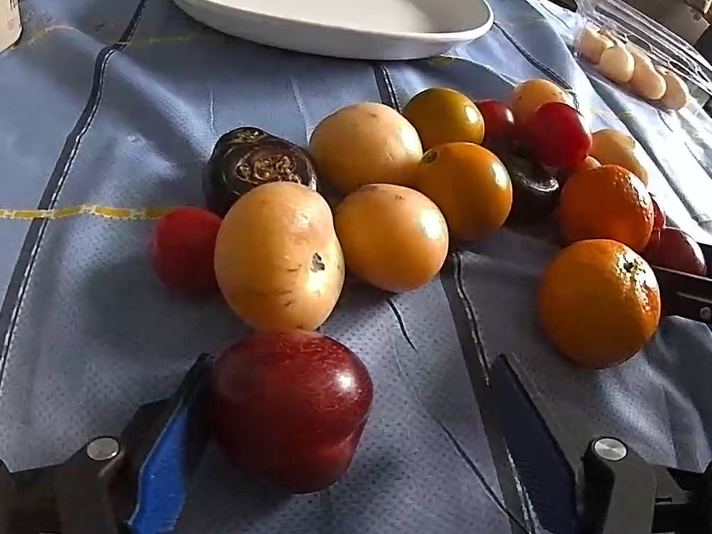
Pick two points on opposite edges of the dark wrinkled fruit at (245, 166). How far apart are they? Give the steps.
Real size: about 4.1 cm
Opposite edges: (202, 179), (306, 150)
Apparent size = sqrt((306 - 202)^2 + (179 - 150)^2) = 108 px
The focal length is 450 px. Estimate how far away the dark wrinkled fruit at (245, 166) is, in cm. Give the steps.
Distance = focal length * real size / apparent size = 450 * 4.1 / 108 = 17.1 cm
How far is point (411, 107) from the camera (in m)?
0.20
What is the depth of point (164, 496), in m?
0.07
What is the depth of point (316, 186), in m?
0.16
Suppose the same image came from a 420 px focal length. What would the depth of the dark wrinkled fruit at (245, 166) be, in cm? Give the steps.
Distance = focal length * real size / apparent size = 420 * 4.1 / 108 = 15.9 cm
